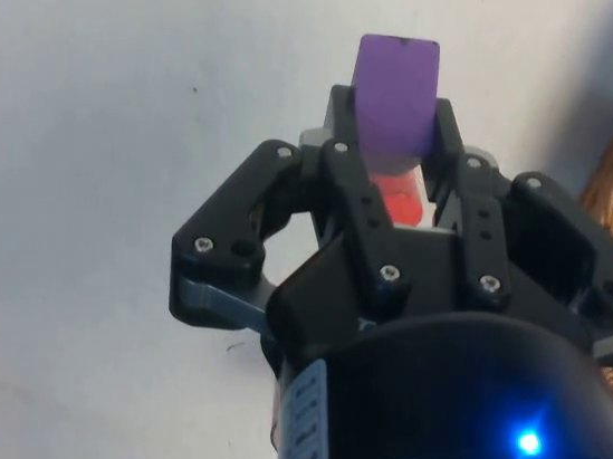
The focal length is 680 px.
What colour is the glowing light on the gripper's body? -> The glowing light is blue.
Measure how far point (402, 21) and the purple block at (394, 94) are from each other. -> 18.2 cm
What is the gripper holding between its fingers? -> A purple block
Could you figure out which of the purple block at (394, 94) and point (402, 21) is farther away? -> point (402, 21)
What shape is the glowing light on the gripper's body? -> The glowing light is roughly round.
